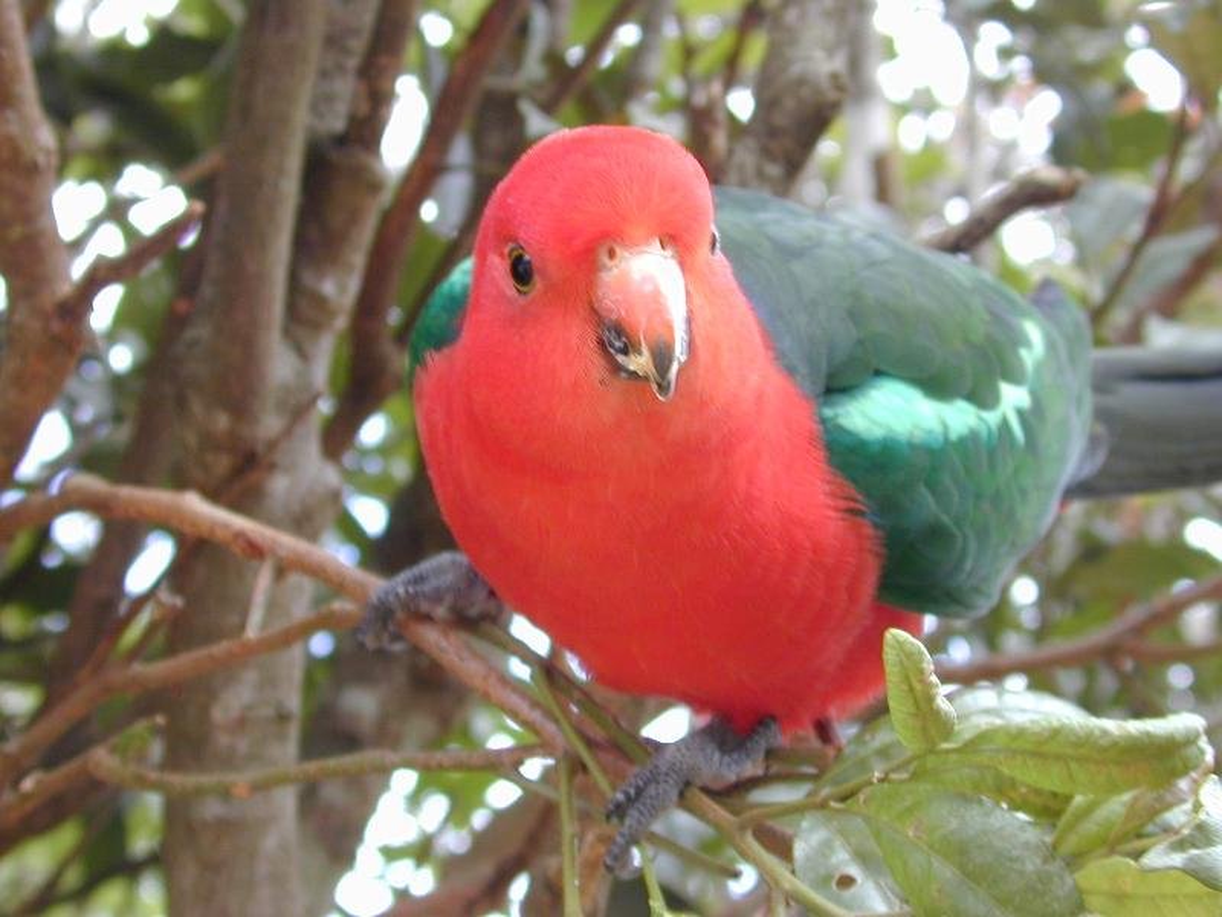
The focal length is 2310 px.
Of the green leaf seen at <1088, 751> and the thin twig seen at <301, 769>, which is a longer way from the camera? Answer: the thin twig
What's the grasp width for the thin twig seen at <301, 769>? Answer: 0.5 centimetres
